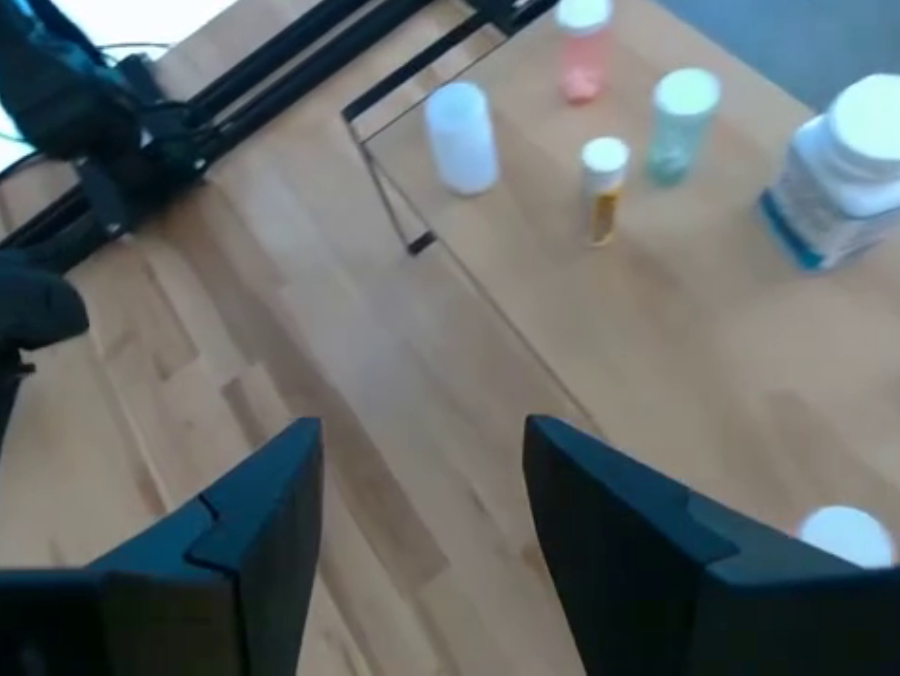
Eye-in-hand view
horizontal and vertical fingertip correction for the small bottle at (862,171) - 7.0in to the right, 1.3in up
claw tip to the white cap at (838,530) distance - 7.3in
forward gap from the gripper tips along the tool axis to the small bottle at (862,171) - 5.8in
